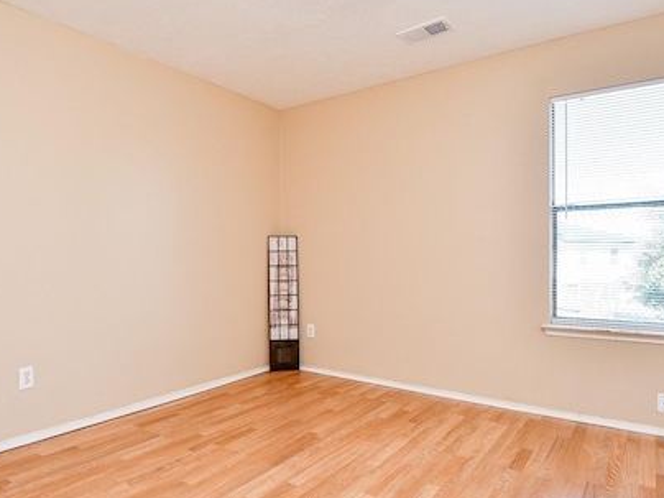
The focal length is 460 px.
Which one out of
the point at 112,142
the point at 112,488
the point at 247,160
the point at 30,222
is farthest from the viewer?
the point at 247,160

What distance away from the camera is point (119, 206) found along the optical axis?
2.96 meters

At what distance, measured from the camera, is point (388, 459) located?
252cm

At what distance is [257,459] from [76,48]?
2.69 metres

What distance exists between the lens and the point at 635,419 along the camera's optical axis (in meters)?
3.11

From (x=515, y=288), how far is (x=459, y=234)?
547mm

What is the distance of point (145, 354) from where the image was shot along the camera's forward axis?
123 inches

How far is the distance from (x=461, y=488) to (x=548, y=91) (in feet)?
8.52

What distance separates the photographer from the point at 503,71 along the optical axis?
3501 mm

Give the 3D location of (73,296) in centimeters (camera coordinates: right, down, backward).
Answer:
(-163, 30, -267)

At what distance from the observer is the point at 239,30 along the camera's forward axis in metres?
2.88

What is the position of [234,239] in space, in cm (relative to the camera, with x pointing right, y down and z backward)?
(-89, -9, -398)

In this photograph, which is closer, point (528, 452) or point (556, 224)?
point (528, 452)

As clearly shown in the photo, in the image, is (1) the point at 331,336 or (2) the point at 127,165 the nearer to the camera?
(2) the point at 127,165

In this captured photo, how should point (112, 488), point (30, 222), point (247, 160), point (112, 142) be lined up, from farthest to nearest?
point (247, 160)
point (112, 142)
point (30, 222)
point (112, 488)

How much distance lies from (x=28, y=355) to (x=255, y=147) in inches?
103

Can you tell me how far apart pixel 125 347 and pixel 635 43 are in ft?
12.4

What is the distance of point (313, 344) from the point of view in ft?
14.3

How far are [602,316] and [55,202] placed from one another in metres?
3.52

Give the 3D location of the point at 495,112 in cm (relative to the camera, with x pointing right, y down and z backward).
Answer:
(114, -98, -353)

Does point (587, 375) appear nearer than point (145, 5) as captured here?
No

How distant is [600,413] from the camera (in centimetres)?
319

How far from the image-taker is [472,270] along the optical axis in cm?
362
